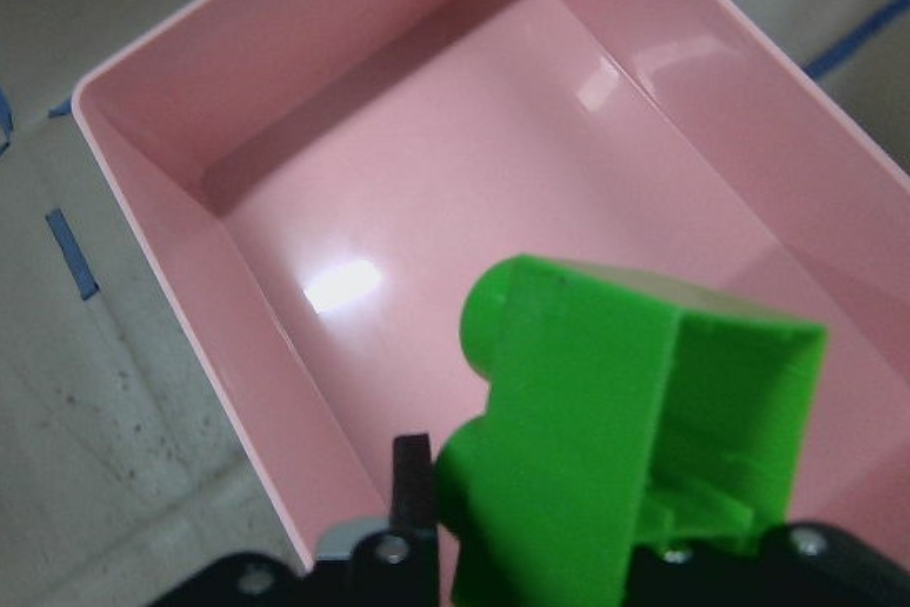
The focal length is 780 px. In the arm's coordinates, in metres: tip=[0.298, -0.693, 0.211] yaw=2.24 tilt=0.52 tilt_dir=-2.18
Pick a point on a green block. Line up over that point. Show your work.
Green block: at (642, 422)
Where the gripper would land: (463, 486)
Error right in the image ≈ 0.031 m
Error up in the image ≈ 0.005 m
Image right, in the arm's axes = (cos(yaw), sin(yaw)) = (cos(2.24), sin(2.24)) = (-0.620, 0.784)
Image up, in the arm's axes = (-sin(yaw), cos(yaw)) = (-0.784, -0.620)
Move = error right × image right + error up × image up = 0.031 × (-0.620, 0.784) + 0.005 × (-0.784, -0.620) = (-0.023, 0.021) m
Goal = tip + move = (0.298, -0.693) + (-0.023, 0.021) = (0.275, -0.672) m
Length of the move = √((-0.023)² + 0.021²) = 0.031 m
Already lined up (within 0.02 m)? 0.031 ≥ 0.02, so no
